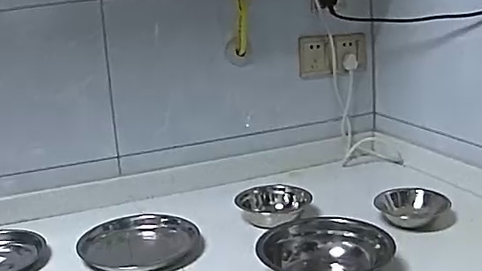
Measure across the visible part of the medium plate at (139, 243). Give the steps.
Physical size ≈ 18.4 cm
Opposite edges: (78, 255), (203, 237)
Size in pixels = sqrt((203 - 78)^2 + (255 - 237)^2) = 126 px
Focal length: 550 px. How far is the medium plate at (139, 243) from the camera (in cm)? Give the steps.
Distance = focal length * physical size / size in pixels = 550 * 18.4 / 126 = 80.3 cm
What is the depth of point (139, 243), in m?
0.81
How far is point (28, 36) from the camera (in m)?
0.90
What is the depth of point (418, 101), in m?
1.01
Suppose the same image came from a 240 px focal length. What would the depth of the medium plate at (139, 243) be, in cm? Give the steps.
Distance = focal length * physical size / size in pixels = 240 * 18.4 / 126 = 35.0 cm
